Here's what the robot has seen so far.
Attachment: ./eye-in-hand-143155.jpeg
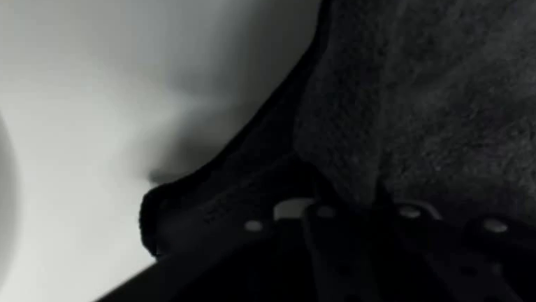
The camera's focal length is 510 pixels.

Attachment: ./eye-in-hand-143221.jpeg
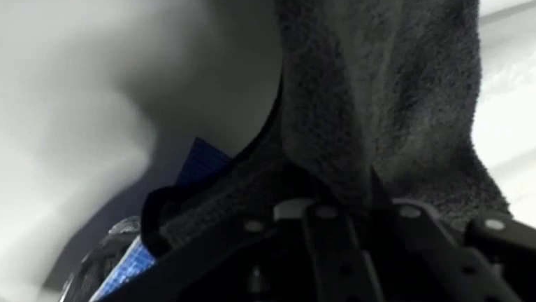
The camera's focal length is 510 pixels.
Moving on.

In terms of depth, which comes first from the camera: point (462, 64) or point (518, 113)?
Point (462, 64).
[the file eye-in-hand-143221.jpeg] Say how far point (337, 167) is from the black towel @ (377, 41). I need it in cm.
About 3.5 cm.
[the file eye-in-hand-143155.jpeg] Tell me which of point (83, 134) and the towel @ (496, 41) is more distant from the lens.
Point (83, 134).
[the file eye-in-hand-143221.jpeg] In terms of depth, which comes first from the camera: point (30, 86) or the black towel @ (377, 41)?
The black towel @ (377, 41).
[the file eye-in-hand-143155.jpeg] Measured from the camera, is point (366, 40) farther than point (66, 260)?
No.
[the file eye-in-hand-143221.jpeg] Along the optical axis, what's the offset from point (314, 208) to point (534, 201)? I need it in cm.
About 25.6 cm.
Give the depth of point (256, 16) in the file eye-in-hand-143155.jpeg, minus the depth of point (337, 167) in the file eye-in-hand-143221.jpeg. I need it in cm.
4.9 cm.
